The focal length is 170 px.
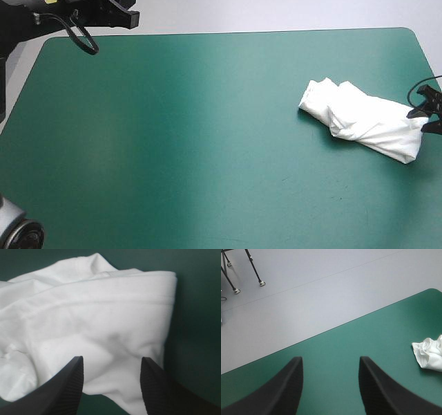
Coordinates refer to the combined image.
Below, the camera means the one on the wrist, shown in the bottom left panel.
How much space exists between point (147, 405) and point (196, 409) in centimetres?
4.6

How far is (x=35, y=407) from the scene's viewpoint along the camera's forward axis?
0.205ft

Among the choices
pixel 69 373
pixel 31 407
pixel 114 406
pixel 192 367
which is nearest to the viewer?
pixel 31 407

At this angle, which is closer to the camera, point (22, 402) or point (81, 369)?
point (22, 402)

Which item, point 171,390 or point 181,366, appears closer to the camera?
point 171,390

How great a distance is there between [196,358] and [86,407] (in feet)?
0.56

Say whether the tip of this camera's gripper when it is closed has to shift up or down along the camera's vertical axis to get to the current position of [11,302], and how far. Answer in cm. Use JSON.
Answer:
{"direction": "up", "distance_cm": 6.6}

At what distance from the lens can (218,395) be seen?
0.547 feet

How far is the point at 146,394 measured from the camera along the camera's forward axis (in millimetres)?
105

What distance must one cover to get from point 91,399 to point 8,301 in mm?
198

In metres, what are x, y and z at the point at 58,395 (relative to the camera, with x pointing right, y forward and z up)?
(-0.022, 0.072, -0.030)

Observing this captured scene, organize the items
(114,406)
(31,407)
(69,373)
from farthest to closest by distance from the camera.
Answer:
(114,406)
(69,373)
(31,407)

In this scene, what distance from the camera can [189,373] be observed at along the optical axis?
6.94 inches

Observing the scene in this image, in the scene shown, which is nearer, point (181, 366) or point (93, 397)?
point (181, 366)

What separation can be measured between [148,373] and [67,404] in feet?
0.15

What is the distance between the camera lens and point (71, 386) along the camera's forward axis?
0.09m

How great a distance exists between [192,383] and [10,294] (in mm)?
277

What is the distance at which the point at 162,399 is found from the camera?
0.08m

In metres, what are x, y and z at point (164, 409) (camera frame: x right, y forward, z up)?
(0.024, 0.075, -0.037)

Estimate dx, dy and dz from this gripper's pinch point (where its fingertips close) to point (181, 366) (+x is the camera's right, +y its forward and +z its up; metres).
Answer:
(0.073, 0.056, -0.012)

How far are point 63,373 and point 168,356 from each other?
0.13m

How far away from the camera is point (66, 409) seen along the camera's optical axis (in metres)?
0.08

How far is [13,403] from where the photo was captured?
6.6cm

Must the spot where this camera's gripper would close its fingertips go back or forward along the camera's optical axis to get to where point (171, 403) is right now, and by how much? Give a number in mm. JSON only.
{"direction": "back", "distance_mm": 55}

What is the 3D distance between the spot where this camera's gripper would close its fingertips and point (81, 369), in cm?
2.3

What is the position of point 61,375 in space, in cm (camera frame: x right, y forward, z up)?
(-2.6, 9.1, -2.7)

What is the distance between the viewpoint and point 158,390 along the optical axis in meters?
0.08
